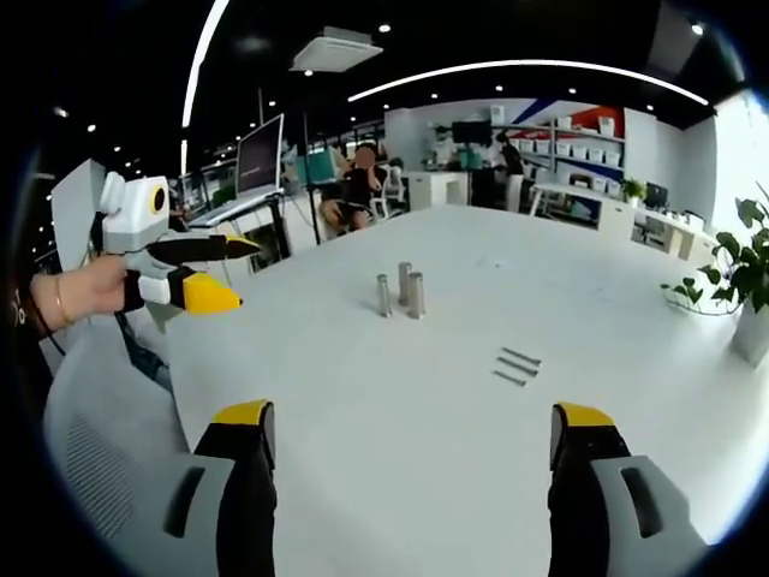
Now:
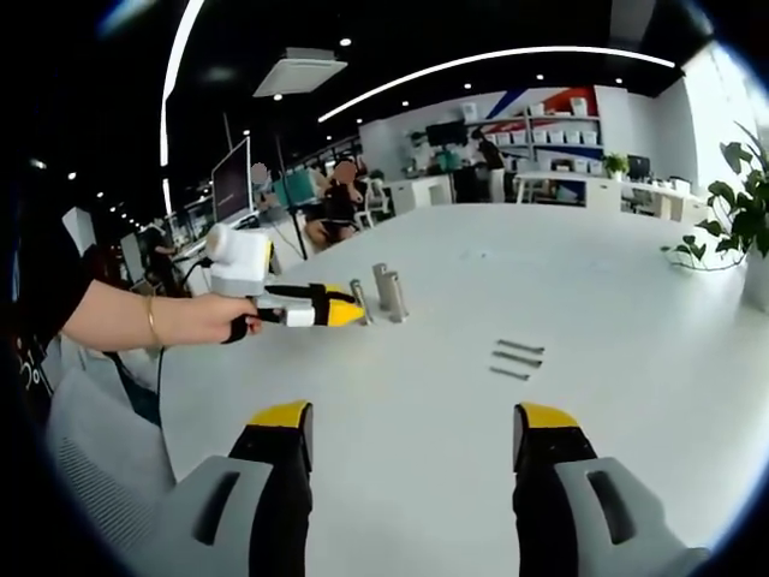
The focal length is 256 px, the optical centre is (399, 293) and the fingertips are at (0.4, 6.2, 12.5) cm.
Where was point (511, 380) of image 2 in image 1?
[511, 385]
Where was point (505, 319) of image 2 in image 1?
[511, 329]
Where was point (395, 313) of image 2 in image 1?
[414, 309]
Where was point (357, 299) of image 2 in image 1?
[381, 293]
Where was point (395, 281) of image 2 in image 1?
[420, 282]
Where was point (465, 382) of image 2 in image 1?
[472, 382]
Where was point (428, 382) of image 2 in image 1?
[439, 378]
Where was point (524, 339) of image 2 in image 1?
[525, 350]
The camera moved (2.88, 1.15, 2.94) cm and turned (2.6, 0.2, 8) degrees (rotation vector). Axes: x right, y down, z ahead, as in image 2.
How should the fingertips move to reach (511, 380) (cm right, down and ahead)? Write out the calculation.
In image 1: (511, 385)
Lens distortion: too large to triangulate
Depth by eye: about 20.8 cm
Right of the camera: about 10.2 cm
Down from the camera: about 7.9 cm
Offset = (right, down, depth) - fingertips = (10.2, 7.9, 20.8) - (0.4, 6.2, 12.5) = (9.8, 1.7, 8.3) cm
Between the fingers? no
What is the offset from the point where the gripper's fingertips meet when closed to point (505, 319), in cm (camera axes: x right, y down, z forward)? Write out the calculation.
In image 1: (511, 329)
Lens distortion: too large to triangulate
Depth by eye: about 29.0 cm
Right of the camera: about 12.7 cm
Down from the camera: about 3.1 cm
Offset = (right, down, depth) - fingertips = (12.7, 3.1, 29.0) - (0.4, 6.2, 12.5) = (12.3, -3.1, 16.5) cm
Between the fingers? no
